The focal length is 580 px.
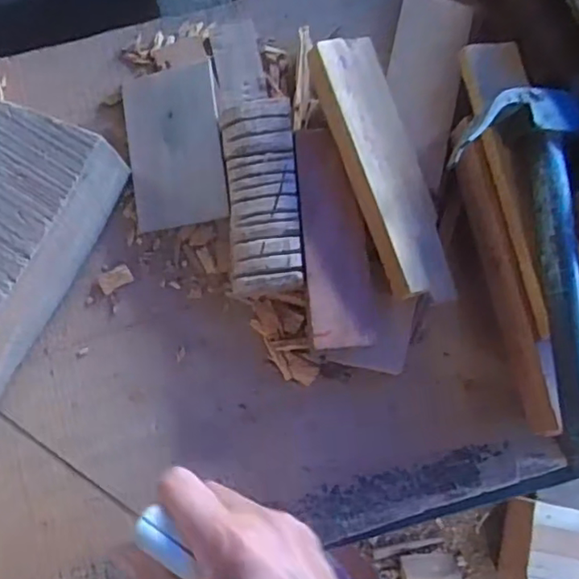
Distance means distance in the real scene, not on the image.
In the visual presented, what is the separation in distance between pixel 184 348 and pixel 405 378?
0.518ft

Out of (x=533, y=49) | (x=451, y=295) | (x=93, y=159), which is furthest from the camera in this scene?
(x=533, y=49)

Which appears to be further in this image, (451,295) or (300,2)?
(300,2)

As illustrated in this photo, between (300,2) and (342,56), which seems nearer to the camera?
(342,56)

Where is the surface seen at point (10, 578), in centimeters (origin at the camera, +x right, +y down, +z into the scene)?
(-18.6, 19.3, 36.6)

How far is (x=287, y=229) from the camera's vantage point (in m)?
0.40

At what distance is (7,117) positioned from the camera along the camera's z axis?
352 millimetres

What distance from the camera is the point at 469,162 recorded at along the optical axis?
0.42m

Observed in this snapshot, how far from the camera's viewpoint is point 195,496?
0.839 ft

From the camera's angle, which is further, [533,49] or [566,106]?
[533,49]

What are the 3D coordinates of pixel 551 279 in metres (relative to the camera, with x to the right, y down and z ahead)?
(0.158, -0.005, 0.368)

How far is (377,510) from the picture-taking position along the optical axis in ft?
1.28

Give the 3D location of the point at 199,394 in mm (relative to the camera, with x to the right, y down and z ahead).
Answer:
(-64, 74, 406)

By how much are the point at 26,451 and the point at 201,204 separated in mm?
211

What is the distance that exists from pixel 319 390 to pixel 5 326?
0.21m

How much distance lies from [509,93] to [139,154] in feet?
0.82

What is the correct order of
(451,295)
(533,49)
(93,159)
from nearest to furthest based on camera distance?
(93,159) < (451,295) < (533,49)

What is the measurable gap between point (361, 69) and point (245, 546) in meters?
0.32

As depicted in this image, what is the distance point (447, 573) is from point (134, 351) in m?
0.85

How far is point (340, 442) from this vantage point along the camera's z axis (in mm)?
402

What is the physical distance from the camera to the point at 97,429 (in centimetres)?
39.5

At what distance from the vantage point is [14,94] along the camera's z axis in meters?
0.45

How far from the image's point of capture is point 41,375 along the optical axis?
40.0 centimetres
